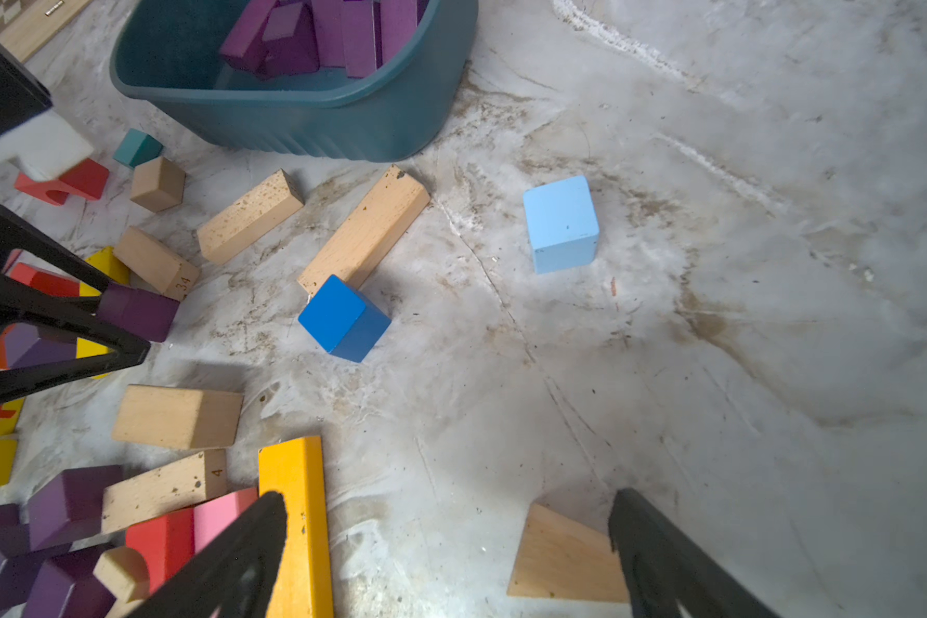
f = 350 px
Shifting the dark blue cube at 344,319 which way, right or left in the camera view, would widen the horizontal gap between it and the wooden wedge at 562,556?

Left.

Which should a helper touch first if told to work through the objects from left to right in this photo, the wooden wedge at 562,556 or the dark blue cube at 344,319?

The dark blue cube.

Would the dark blue cube at 344,319 have a smaller row number than the wooden wedge at 562,556 in an image array where row 0 is the top?

Yes.

